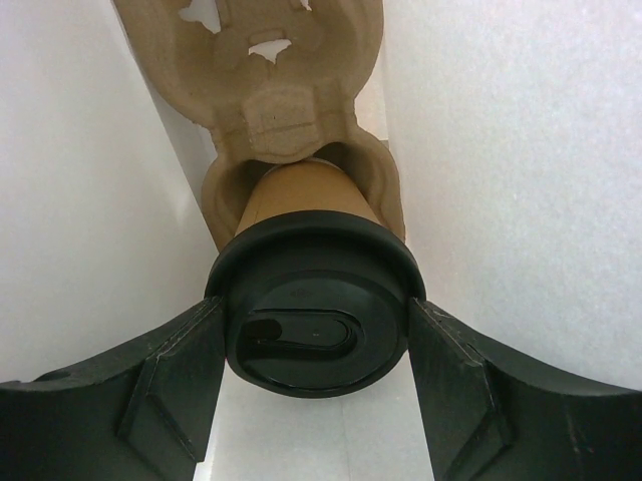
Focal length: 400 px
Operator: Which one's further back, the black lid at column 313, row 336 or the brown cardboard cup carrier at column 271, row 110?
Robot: the brown cardboard cup carrier
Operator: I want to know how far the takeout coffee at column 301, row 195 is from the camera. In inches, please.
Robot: 6.7 in
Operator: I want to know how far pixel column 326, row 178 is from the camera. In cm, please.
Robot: 19.3 cm
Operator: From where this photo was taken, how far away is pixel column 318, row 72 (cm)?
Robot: 19.1 cm
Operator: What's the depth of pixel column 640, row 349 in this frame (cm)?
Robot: 12.9 cm
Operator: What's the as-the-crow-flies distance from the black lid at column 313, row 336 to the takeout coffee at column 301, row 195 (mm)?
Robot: 60 mm
